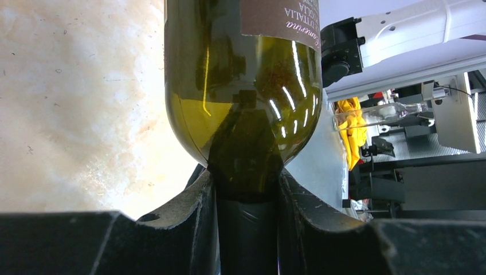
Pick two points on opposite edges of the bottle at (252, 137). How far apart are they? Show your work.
Actual size ≈ 5.9 cm
Opposite edges: (177, 137), (309, 137)
Size in pixels = 309 - 177 = 132 px
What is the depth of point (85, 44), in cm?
17.5
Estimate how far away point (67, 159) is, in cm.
15.3
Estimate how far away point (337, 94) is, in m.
0.81
